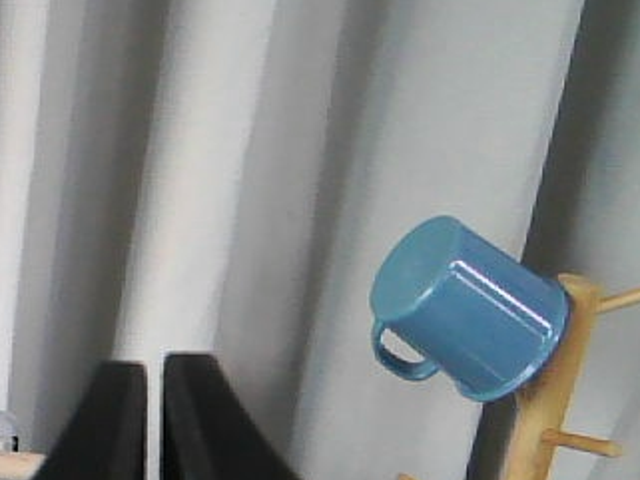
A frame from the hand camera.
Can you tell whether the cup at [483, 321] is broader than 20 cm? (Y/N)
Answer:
N
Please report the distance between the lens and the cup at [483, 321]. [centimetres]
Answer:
47.1 cm
